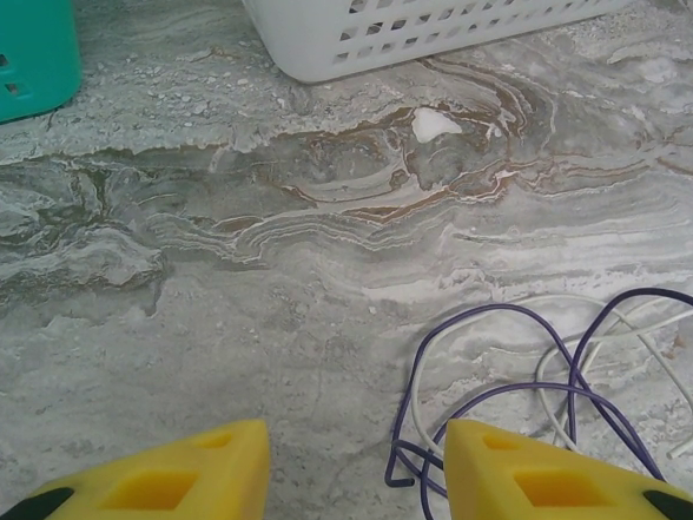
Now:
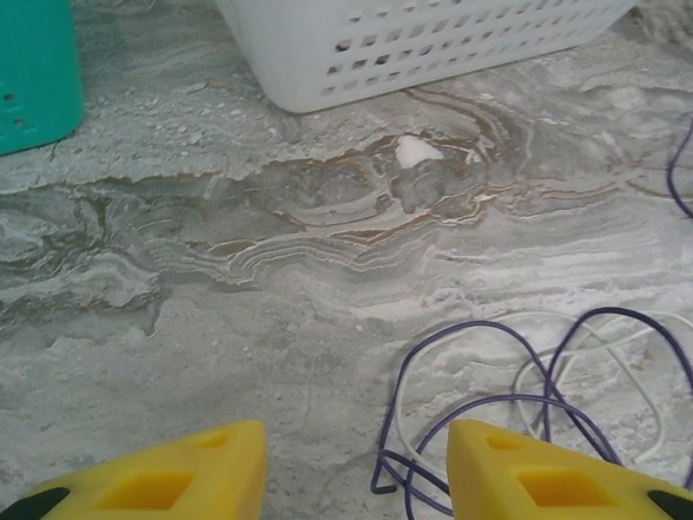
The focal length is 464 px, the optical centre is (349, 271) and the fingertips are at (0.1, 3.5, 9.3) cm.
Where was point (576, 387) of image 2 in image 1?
[602, 375]
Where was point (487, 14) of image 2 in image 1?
out of view
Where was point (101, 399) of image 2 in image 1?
[100, 381]
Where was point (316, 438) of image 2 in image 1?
[326, 425]
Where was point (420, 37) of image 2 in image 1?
out of view
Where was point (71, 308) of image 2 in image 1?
[68, 286]
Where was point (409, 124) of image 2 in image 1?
[426, 96]
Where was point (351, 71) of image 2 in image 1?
[365, 39]
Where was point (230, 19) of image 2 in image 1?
out of view
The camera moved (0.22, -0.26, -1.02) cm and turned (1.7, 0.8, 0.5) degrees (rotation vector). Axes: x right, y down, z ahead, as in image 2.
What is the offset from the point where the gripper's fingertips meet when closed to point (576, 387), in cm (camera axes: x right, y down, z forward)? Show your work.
Match in image 1: (602, 375)
Lens distortion: small
With the camera's turn undone = (602, 375) rotated by (-1.7, -0.8, -0.5) degrees = (596, 387)
Shift in x = 596 - 576 = 20 px
Pixels from centre = 596 - 349 = 247 px
Depth = (focal length × move right - pixels from centre × move ahead) / shift = (464 × 0.22 - 247 × (-1.02)) / 20 = (102.08 - (-251.94)) / 20 = 354.02 / 20 = 17.7 cm
Right of the camera = (x - centre x) × depth / focal length = (576 - 349) × 17.7 / 464 = 8.7 cm
Down from the camera = (y - centre y) × depth / focal length = (387 - 271) × 17.7 / 464 = 4.4 cm
Offset = (right, down, depth) - fingertips = (8.7, 4.4, 17.7) - (0.1, 3.5, 9.3) = (8.6, 0.9, 8.4) cm
Between the fingers? no
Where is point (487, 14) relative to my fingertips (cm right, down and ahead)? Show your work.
Match in image 1: out of view, so can't triangulate
Estimated depth ≈ 18.2 cm
Right of the camera = (x - centre x) × depth / focal length = (487 - 349) × 18.2 / 464 = 5.4 cm
Down from the camera = (y - centre y) × depth / focal length = (14 - 271) × 18.2 / 464 = -10.1 cm
Offset = (right, down, depth) - fingertips = (5.4, -10.1, 18.2) - (0.1, 3.5, 9.3) = (5.3, -13.6, 8.9) cm
Between the fingers? no
